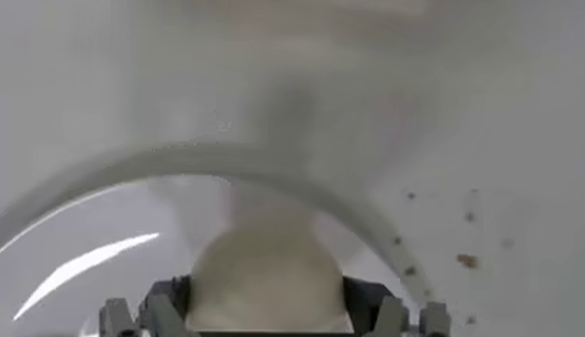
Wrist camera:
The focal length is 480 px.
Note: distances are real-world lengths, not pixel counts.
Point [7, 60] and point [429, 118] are 272 mm apart.
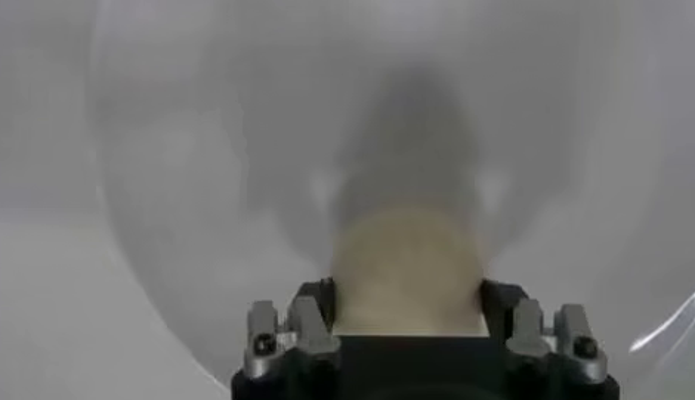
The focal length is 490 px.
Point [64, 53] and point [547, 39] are 230 mm apart.
